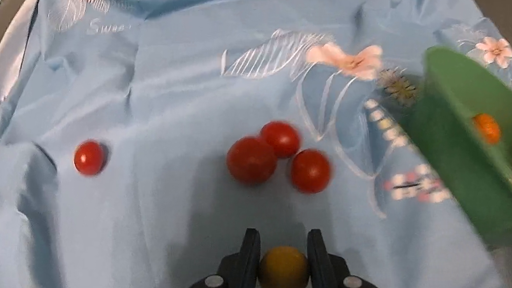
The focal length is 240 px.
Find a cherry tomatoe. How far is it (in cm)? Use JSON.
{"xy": [310, 171], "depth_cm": 14.8}
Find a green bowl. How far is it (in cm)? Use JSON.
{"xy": [481, 174], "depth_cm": 10.7}
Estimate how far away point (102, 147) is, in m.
0.155
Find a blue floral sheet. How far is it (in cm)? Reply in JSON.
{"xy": [340, 48], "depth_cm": 25.8}
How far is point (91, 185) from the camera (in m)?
0.140
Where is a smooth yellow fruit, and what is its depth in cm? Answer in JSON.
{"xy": [284, 269], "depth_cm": 9.6}
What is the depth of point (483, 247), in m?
0.115
